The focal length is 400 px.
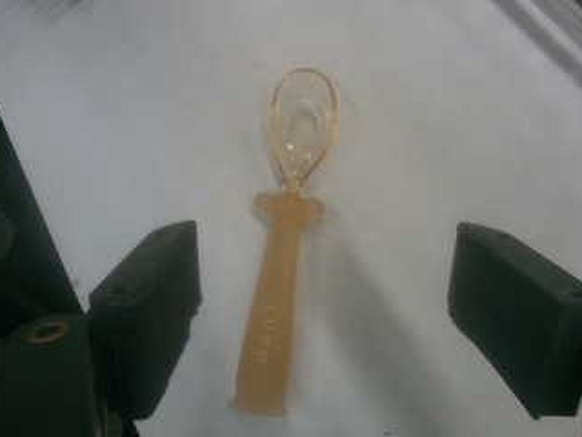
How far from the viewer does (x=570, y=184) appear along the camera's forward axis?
15.5 cm

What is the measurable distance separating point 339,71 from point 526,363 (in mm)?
140

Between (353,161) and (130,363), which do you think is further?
(353,161)

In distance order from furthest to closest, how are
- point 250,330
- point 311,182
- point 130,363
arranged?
1. point 311,182
2. point 250,330
3. point 130,363

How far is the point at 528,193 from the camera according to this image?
15.6 centimetres

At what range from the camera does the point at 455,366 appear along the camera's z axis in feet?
0.471

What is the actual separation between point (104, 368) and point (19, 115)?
6.79 inches

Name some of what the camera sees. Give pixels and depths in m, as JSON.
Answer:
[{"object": "translucent amber spoon", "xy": [282, 292], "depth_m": 0.142}]

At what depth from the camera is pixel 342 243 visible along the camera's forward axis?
158 mm

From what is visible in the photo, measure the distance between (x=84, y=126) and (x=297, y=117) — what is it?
0.099 metres

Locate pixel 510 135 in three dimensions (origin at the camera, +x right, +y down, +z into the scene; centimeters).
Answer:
(9.0, -3.4, 16.2)

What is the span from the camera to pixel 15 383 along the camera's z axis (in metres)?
0.053

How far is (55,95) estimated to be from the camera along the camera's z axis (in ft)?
0.613

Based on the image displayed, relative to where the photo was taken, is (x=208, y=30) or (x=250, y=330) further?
(x=208, y=30)

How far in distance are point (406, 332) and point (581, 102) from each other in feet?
0.390

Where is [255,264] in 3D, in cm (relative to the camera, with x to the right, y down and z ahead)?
(-1.4, 1.9, 15.9)

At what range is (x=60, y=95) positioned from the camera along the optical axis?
0.612 ft

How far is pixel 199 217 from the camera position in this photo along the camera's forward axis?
0.166m
